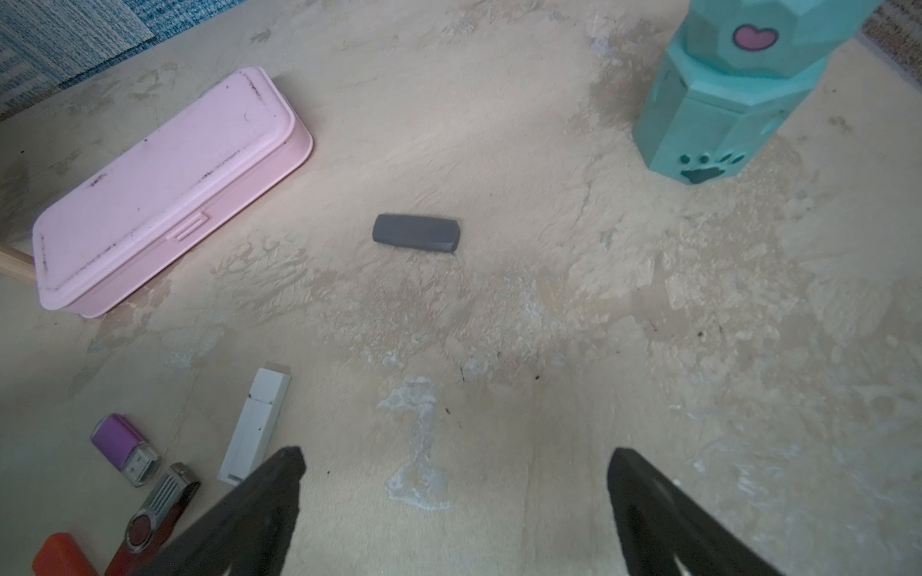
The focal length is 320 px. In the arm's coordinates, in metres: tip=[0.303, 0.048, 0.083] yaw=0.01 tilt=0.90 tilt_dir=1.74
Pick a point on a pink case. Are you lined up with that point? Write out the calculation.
Pink case: pixel (129, 221)
Where the gripper would land if lowered straight down: (486, 459)
Gap right in the image ≈ -0.233 m
Gap up in the image ≈ 0.132 m
Image right, in the arm's axes = (cos(yaw), sin(yaw)) = (cos(0.01), sin(0.01)) = (1.000, 0.010)
Image up, in the arm's axes = (-sin(yaw), cos(yaw)) = (-0.010, 1.000)
Move = gap right * image right + gap up * image up = -0.233 * (1.000, 0.010) + 0.132 * (-0.010, 1.000) = (-0.234, 0.130) m
Target = tip + move = (0.303, 0.048) + (-0.234, 0.130) = (0.069, 0.178) m
Length of the move = sqrt((-0.234)^2 + 0.130^2) = 0.268 m
Lined up (within 0.02 m)? 0.268 >= 0.02, so no
